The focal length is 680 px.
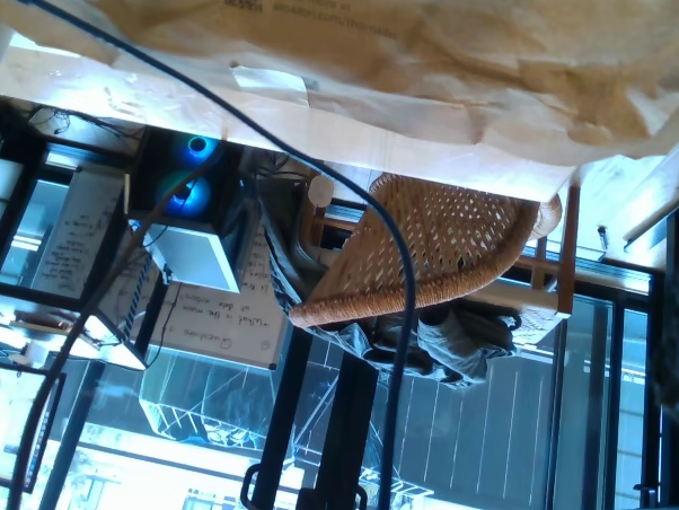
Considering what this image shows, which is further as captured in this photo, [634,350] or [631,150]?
[634,350]

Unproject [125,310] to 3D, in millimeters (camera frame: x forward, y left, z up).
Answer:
(2239, 695, -182)

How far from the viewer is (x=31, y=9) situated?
18.24 inches

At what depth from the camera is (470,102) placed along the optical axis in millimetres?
441

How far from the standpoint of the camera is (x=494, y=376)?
10.717ft

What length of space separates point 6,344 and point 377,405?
1.61 metres

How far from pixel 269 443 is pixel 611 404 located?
1386 millimetres

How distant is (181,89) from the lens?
2.150ft

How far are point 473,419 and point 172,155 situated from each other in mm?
2071

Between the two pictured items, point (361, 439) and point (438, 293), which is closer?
point (438, 293)

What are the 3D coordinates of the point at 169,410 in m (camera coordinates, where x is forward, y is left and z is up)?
(2.940, 0.725, -0.662)

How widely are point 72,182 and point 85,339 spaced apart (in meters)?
0.93

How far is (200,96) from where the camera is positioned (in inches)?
26.01

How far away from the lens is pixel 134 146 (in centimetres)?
240.8

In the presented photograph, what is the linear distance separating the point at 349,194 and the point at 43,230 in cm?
115.7

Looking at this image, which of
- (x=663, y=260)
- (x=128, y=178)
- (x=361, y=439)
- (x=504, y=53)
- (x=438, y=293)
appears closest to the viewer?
(x=504, y=53)

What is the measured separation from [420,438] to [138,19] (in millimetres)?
2970

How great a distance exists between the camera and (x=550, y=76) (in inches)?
16.18

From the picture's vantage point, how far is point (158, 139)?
1758mm

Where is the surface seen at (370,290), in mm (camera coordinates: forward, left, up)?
(1252, -57, -65)

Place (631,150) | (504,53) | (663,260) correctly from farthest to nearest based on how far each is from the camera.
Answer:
(663,260) > (631,150) > (504,53)

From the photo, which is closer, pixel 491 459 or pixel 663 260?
pixel 663 260

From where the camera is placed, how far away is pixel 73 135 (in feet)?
7.97
